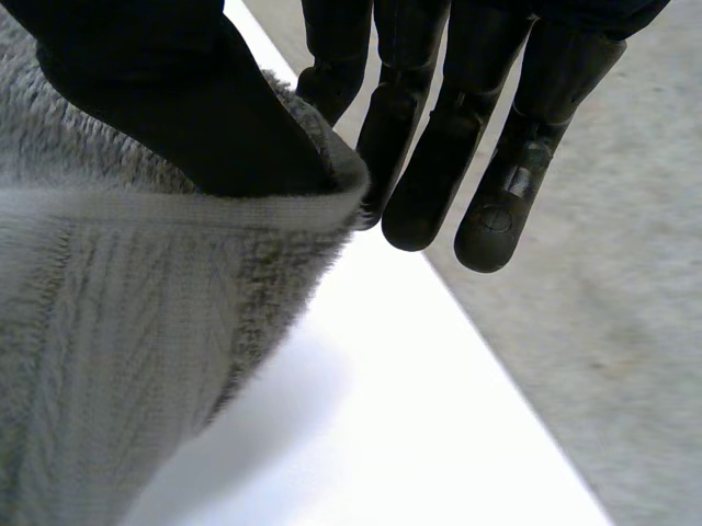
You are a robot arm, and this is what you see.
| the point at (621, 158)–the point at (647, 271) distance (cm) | 13.5 |
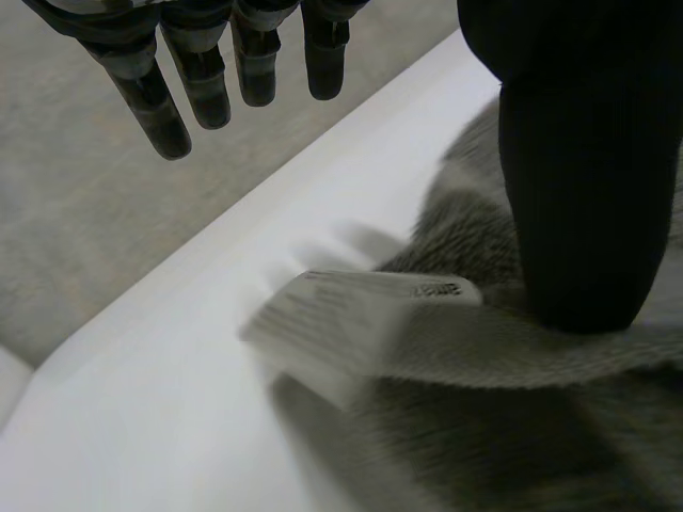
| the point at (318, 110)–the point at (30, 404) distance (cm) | 45.9 |
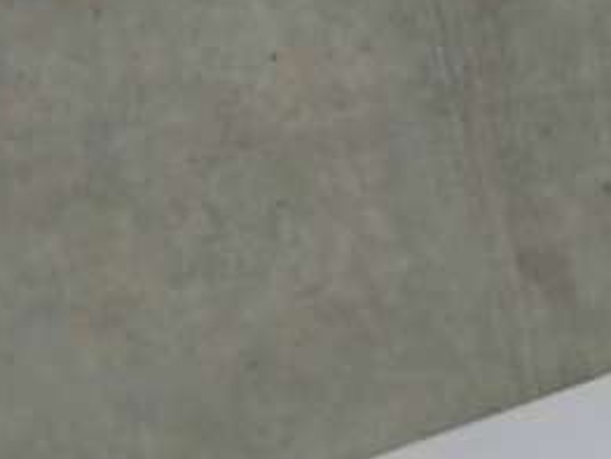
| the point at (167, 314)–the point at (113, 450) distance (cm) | 10.6 |
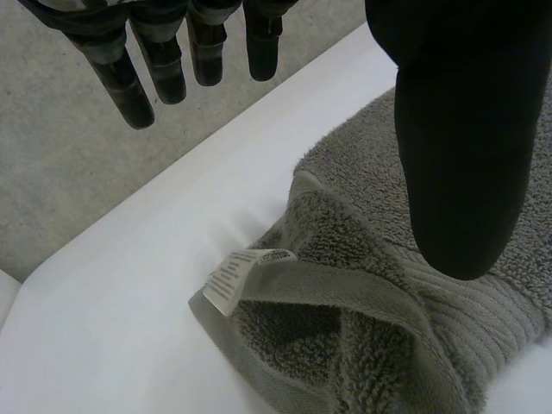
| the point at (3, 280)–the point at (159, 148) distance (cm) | 31.0 |
